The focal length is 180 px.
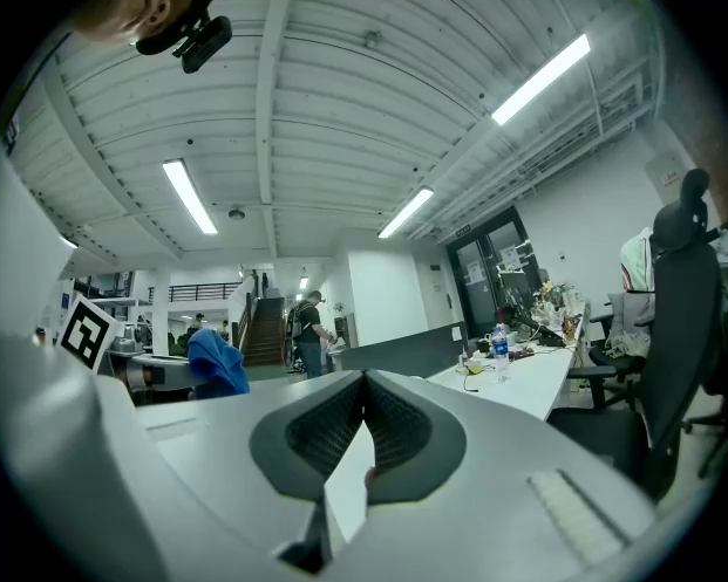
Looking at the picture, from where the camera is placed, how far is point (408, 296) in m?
3.27

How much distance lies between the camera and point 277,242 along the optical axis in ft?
10.51

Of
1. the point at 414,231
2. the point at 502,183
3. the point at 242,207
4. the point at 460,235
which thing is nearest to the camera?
the point at 242,207

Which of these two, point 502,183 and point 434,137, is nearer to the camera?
point 434,137

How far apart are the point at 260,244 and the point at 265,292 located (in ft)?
6.52

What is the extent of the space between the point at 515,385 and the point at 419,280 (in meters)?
3.08

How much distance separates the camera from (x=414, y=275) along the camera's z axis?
136.25 inches

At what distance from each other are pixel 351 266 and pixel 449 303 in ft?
7.62

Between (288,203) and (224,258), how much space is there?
2160mm

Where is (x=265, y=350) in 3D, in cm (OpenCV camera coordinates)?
(-266.0, 163.2, 434.5)

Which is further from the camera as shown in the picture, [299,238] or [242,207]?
[299,238]

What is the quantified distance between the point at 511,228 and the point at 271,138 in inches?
157.11

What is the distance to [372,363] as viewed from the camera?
74.7 cm

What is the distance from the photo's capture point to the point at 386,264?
3.27 m

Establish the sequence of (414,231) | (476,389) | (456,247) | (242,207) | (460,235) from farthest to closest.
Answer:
(456,247)
(414,231)
(460,235)
(242,207)
(476,389)

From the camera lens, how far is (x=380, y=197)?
2.49 metres

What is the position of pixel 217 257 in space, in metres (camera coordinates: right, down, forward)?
(-3.025, -0.682, 3.024)

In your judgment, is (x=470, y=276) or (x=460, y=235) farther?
(x=470, y=276)

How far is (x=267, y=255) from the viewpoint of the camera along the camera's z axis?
340.5cm

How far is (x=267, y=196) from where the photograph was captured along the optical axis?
1.81 m

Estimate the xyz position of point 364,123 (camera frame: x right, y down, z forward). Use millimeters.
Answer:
(-2, -1615, 1320)

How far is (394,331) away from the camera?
2.99 m

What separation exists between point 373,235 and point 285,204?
1.75m
